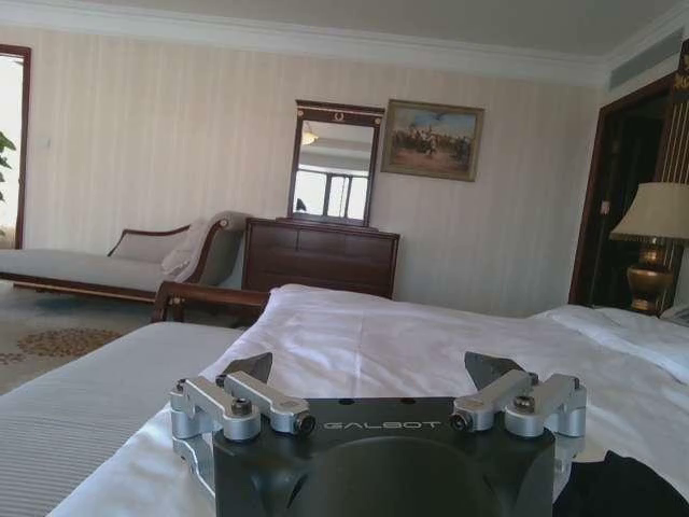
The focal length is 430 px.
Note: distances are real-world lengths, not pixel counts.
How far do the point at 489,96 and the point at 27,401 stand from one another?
3642 millimetres

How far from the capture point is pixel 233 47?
3543 mm

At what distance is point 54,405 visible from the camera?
35.66 inches

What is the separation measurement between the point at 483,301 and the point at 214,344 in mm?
2776

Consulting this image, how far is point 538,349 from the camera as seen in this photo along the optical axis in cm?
112.3

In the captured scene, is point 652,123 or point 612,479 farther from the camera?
point 652,123

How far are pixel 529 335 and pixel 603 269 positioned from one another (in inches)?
102.85

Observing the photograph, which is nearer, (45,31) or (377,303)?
(377,303)

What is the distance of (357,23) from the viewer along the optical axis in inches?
131.30

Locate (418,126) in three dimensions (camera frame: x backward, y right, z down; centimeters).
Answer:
(-355.1, 60.1, -115.7)

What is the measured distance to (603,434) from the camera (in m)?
0.684

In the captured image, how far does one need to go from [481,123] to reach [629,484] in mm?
3529

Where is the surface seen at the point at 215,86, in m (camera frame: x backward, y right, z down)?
(-3.576, -1.106, -1.507)

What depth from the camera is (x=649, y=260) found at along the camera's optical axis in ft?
7.625

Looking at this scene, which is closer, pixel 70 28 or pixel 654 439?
pixel 654 439

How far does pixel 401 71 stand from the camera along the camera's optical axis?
3.527 metres

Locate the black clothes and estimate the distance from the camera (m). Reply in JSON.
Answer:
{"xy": [627, 488], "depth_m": 0.411}

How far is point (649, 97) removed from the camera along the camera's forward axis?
112.89 inches
